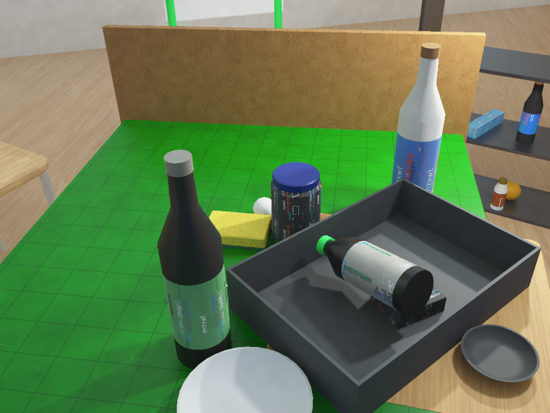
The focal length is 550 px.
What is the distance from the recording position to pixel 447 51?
117.3 cm

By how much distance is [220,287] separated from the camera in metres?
0.675

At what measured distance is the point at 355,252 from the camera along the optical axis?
783mm

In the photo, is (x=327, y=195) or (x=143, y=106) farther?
(x=143, y=106)

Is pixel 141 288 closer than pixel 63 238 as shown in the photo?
Yes

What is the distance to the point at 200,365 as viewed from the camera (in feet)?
2.284

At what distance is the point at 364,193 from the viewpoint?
1077 millimetres

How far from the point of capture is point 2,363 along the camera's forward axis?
0.748 metres

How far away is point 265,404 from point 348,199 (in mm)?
485

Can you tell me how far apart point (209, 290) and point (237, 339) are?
0.474 feet

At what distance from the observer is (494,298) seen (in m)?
0.772

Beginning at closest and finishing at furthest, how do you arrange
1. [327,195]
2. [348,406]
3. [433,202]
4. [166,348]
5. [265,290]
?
1. [348,406]
2. [166,348]
3. [265,290]
4. [433,202]
5. [327,195]

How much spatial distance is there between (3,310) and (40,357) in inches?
5.06

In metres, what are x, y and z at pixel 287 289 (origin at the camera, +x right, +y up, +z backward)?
(0.020, -0.128, -0.850)

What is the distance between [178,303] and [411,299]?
0.992 feet

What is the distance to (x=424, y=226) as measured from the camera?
97.1cm

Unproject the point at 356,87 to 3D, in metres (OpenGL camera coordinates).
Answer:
(0.184, 0.269, -1.246)
